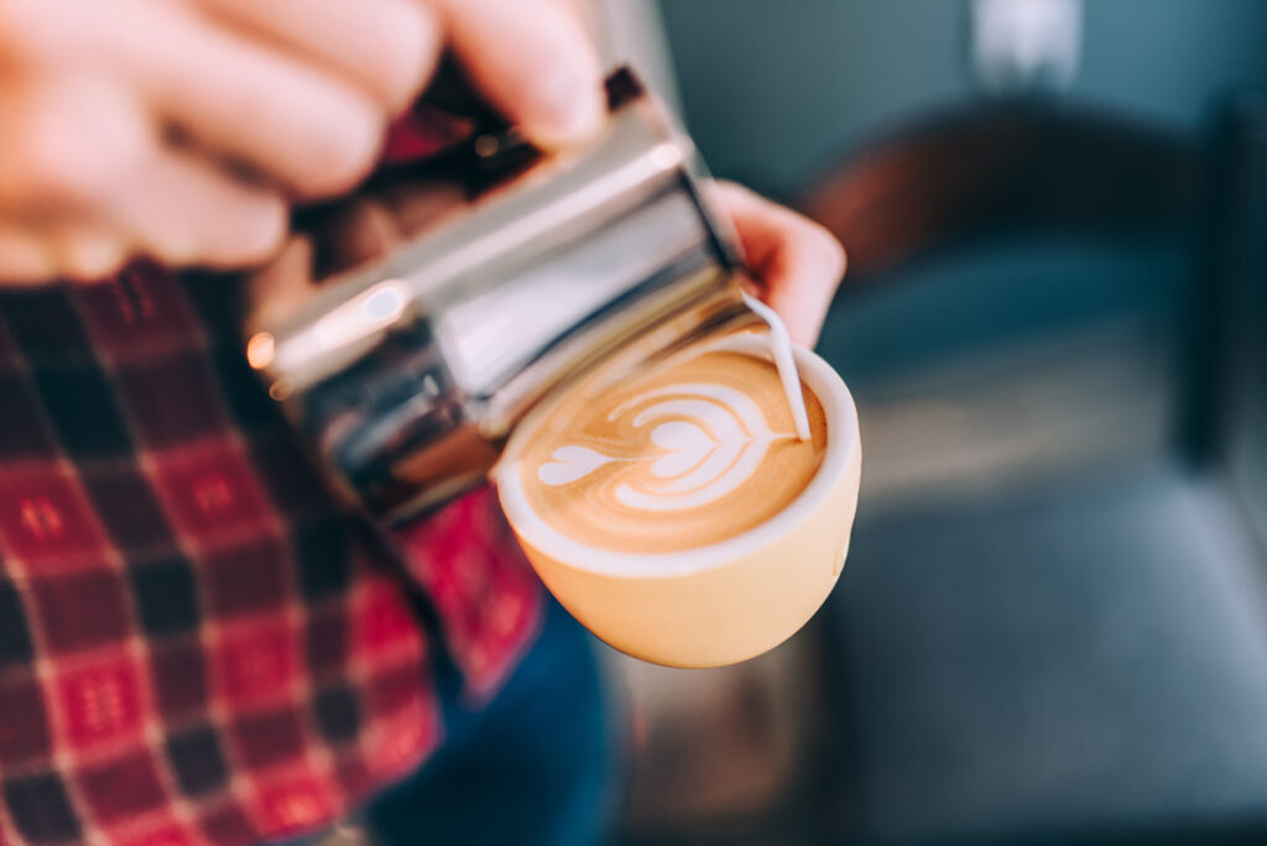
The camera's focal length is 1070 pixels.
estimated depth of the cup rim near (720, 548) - 256 millimeters
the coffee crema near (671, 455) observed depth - 291 millimeters
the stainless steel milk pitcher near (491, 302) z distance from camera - 272 millimeters
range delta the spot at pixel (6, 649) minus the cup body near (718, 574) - 69 millimeters
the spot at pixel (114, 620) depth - 361 millimeters
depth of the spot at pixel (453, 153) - 294 millimeters
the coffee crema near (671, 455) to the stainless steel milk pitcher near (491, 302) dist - 64 millimeters
